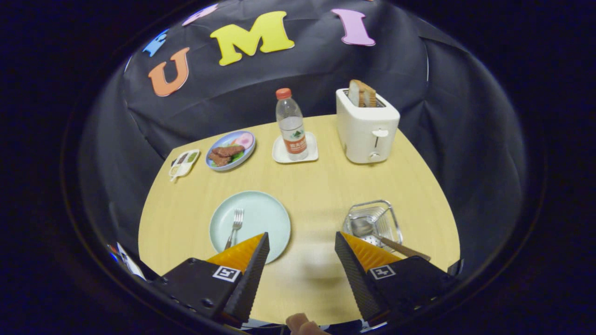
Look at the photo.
(1) How far into the scene is point [347, 147], counting from the camera? Tell me briefly.
Solution: 14.8 inches.
(2) does the camera sit more than 5 inches from the plate located at [261, 216]
Reply YES or NO.
Solution: YES
(3) Report the point-to-point distance between point [299, 125] and the worktop located at [316, 185]. Answer in a sentence.
Solution: It comes to 6.8 inches.
(4) Who is nearer to the camera, point [400, 76] or the worktop located at [316, 185]? Tell me briefly.
Solution: the worktop located at [316, 185]
(5) Compare point [315, 265] with the fork located at [235, 226]: which one is closer to the camera? Answer in a sentence.
Solution: I'd say point [315, 265].
